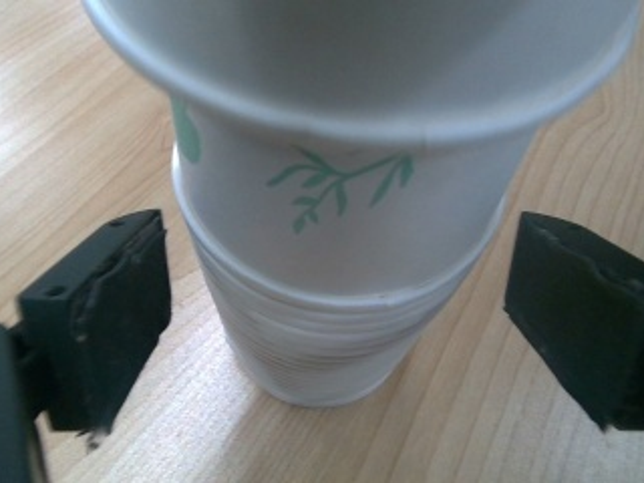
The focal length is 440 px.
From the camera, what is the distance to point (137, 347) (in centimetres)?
8.4

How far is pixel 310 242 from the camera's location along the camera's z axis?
65 millimetres

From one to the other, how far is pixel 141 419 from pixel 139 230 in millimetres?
99

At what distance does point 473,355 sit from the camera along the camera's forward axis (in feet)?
0.576

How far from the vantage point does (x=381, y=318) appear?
87 mm

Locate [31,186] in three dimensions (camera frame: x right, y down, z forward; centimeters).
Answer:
(-13.8, -2.6, 20.2)

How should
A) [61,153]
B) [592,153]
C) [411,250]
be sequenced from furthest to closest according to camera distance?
1. [592,153]
2. [61,153]
3. [411,250]

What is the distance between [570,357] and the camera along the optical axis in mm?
78

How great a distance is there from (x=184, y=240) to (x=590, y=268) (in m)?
0.160

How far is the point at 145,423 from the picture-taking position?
155mm

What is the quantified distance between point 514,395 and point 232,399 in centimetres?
10.7

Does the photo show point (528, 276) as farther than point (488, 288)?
No

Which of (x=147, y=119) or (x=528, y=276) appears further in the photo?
(x=147, y=119)

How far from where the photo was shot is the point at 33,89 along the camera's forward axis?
234 millimetres

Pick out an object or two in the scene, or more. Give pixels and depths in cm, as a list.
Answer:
- top cup (359,121): 5.1 cm

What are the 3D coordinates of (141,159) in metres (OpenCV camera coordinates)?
(-0.089, -0.040, 0.214)

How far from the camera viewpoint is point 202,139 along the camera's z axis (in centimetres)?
6.5

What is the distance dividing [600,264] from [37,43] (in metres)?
0.306
